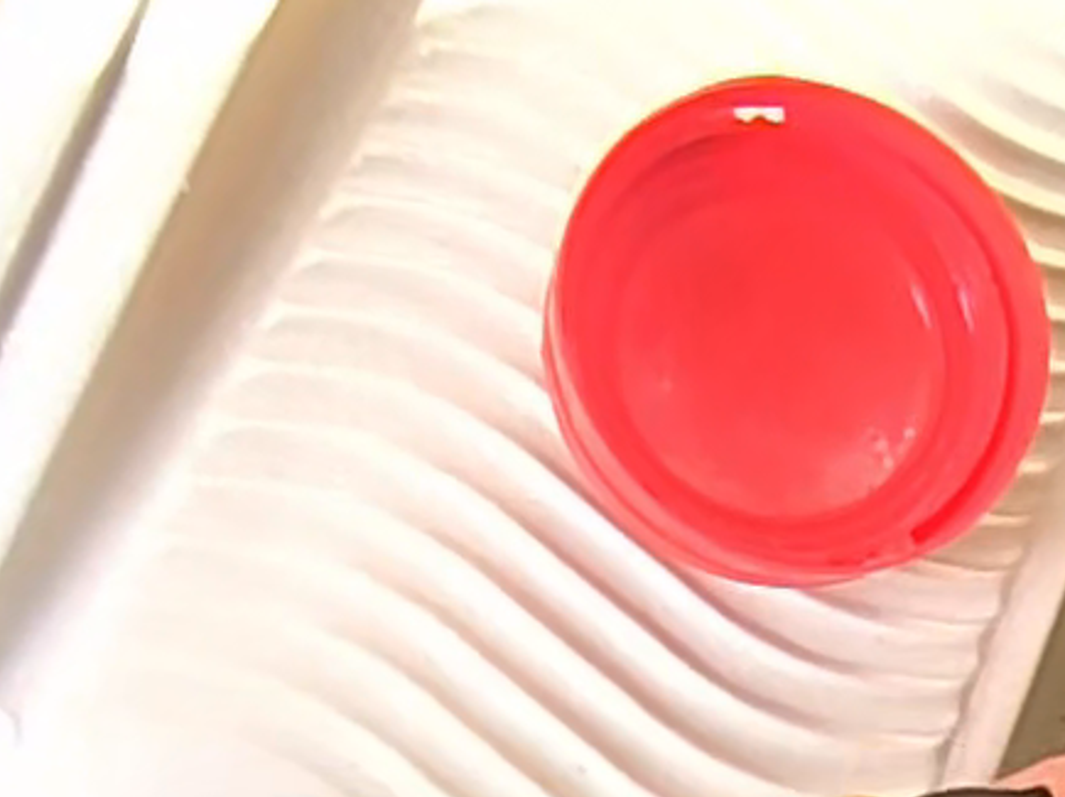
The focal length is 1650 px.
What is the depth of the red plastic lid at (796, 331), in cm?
37.1
